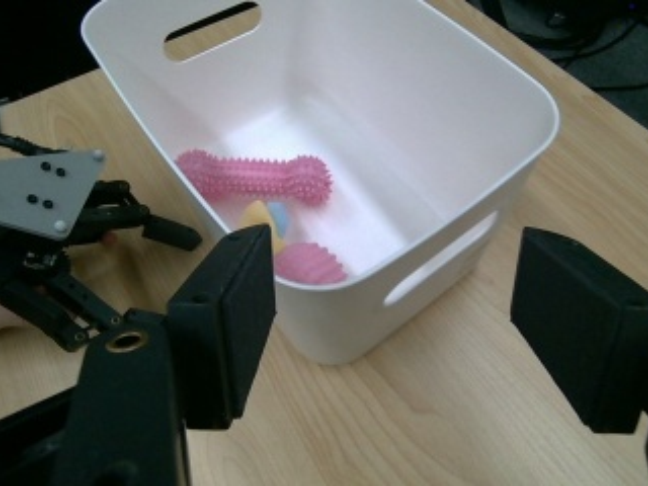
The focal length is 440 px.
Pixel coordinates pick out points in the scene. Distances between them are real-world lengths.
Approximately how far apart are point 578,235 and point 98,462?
37.8cm

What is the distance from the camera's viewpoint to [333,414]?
0.29 m

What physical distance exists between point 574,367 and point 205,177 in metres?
0.30

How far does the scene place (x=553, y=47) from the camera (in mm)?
1457

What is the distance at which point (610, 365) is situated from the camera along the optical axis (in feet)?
0.22

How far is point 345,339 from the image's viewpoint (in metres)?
0.24

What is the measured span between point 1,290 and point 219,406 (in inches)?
9.73

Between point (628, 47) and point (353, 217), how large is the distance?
1.64 meters

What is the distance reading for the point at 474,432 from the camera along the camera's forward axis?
279 millimetres

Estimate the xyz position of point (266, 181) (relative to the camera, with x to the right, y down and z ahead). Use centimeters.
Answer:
(-4.3, -4.7, 34.0)

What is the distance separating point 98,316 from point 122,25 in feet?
0.64

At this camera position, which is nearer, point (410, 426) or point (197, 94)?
point (410, 426)

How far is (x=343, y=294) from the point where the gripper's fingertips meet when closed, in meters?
0.07

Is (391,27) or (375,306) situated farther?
(391,27)

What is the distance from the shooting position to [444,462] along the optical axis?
0.27 meters

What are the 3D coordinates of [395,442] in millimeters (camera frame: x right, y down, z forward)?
(47, 128, 280)

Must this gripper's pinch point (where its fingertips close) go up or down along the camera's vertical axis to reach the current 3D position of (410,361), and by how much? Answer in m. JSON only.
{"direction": "down", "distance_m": 0.077}

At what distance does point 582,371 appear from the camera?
0.245ft

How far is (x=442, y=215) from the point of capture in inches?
13.93

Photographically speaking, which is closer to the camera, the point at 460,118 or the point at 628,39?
the point at 460,118

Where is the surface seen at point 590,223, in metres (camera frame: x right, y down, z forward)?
(0.223, -0.016, 0.351)

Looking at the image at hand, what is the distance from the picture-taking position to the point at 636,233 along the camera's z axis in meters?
0.34

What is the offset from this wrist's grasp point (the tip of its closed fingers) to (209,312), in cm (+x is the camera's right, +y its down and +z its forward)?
(-3.5, 0.5, -4.1)

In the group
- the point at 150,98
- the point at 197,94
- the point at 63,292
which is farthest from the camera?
the point at 197,94

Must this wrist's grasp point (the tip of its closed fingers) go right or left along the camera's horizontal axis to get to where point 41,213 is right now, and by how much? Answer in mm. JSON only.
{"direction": "left", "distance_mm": 161}

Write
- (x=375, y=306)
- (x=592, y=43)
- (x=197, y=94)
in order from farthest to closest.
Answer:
(x=592, y=43)
(x=197, y=94)
(x=375, y=306)

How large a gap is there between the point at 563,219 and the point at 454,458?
212mm
